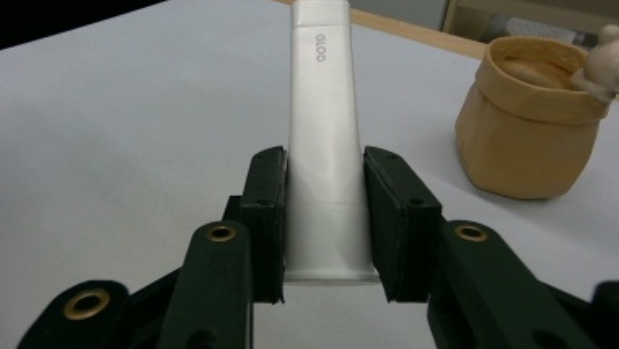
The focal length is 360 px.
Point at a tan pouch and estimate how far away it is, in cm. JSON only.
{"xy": [526, 121], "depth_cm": 19.4}
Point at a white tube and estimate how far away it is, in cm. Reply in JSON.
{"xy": [328, 219], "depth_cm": 7.6}
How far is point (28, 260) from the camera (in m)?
0.201
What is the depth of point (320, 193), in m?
0.078
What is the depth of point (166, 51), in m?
0.409
